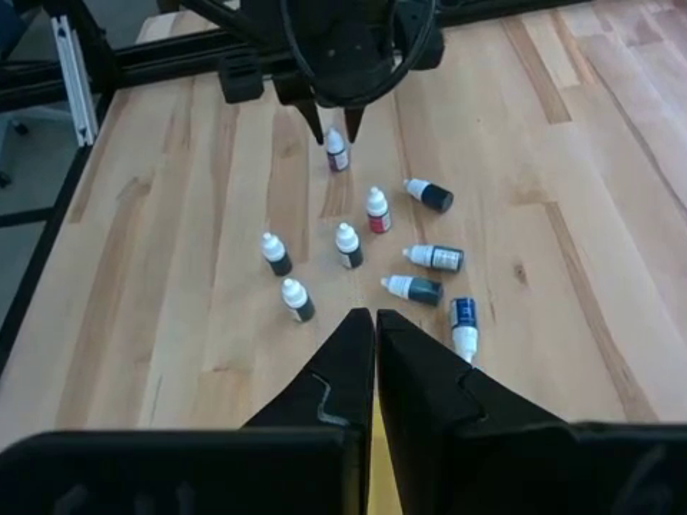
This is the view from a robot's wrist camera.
the spot at pixel (x=384, y=359)-to-spot at pixel (x=102, y=348) depth gap ... 302 millimetres
nearer to lens (the spot at pixel (x=368, y=33) / the spot at pixel (x=304, y=421)) ... The spot at pixel (x=304, y=421)
the spot at pixel (x=455, y=474) depth from viewpoint ... 61 millimetres
depth to the spot at pixel (x=36, y=326) ... 420 millimetres
